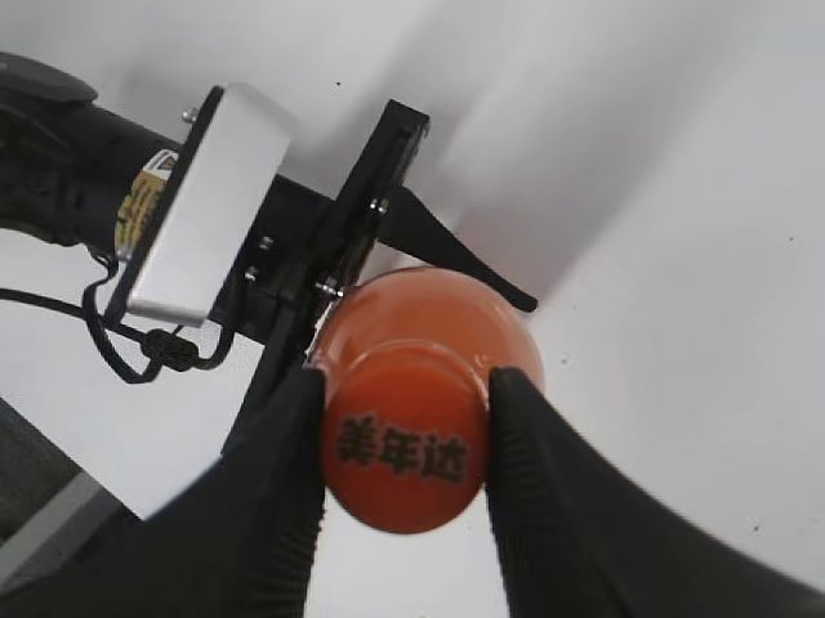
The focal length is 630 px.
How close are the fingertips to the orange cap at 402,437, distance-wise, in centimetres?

The fingertips are 1.9 centimetres from the orange cap at 402,437.

